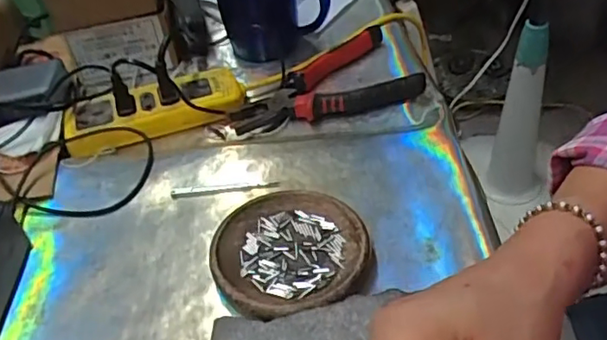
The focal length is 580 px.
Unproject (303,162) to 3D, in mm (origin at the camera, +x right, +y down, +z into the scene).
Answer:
(0, -7, 514)

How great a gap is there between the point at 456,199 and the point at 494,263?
18.7 centimetres

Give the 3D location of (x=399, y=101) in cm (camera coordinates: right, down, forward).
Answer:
(9.8, -7.0, 58.8)

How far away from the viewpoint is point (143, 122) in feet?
1.82

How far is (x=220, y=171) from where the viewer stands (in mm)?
511

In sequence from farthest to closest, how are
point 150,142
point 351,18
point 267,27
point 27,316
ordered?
point 351,18 > point 267,27 > point 150,142 > point 27,316

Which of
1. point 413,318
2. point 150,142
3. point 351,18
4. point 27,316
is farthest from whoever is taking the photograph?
point 351,18

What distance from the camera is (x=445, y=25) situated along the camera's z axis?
1547mm

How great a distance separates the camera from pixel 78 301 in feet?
1.41

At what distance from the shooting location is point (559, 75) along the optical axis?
4.741 feet

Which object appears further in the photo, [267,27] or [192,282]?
[267,27]

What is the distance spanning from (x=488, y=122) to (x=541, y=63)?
0.38 meters

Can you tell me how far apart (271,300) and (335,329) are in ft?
0.27

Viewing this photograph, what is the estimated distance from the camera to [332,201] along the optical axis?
0.46m

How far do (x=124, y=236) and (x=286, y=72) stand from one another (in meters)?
0.24

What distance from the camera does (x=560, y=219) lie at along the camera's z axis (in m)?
0.30

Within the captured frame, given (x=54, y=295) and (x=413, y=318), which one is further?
(x=54, y=295)

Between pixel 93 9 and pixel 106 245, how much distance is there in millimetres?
266

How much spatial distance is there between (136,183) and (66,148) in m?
0.09

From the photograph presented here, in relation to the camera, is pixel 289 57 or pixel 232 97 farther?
pixel 289 57

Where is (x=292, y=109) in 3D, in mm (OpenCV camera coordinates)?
(-11, -60, 569)

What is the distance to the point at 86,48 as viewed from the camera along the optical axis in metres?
0.62

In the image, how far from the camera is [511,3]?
1.65m
